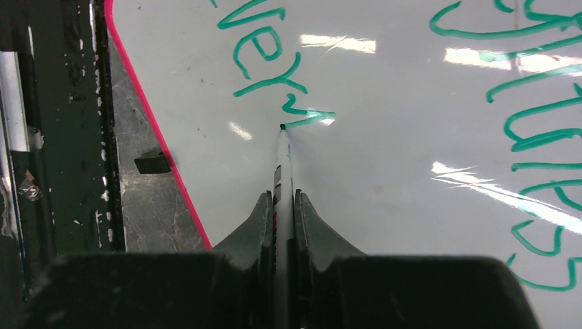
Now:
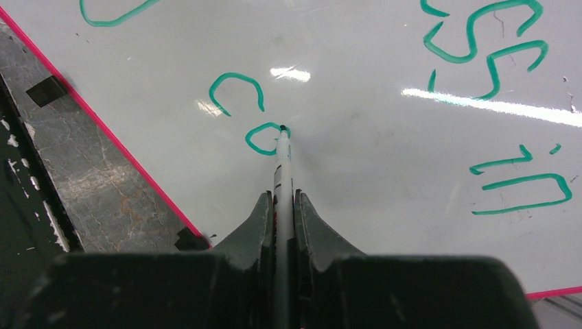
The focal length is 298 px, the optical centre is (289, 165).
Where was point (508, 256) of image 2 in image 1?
out of view
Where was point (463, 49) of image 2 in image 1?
[547, 246]
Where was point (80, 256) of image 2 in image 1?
on the gripper
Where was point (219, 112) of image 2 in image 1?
hidden
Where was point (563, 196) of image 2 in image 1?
out of view
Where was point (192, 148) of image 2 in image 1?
hidden
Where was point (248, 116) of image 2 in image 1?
hidden
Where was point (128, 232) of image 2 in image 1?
hidden
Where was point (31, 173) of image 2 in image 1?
[110, 226]
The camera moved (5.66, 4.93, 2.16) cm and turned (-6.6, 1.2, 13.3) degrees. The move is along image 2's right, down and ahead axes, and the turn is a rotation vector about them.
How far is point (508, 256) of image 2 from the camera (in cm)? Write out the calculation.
In image 1: out of view, so can't triangulate
Depth by eye ~ 20.4 cm
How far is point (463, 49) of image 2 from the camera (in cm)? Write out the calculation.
In image 1: (547, 246)
Lens distortion: small
Without the rotation = (547, 246) rotated by (6.6, -1.2, -13.3) degrees = (541, 151)
Disparity in y = 151 - 49 = 102 px
Pixels from centre = 151 - 165 = -14 px
Depth = (focal length * move down - pixels from centre * move ahead) / disparity = (298 * 4.93 - (-14) * 2.16) / 102 = (1469.14 - (-30.24)) / 102 = 1499.38 / 102 = 14.7 cm
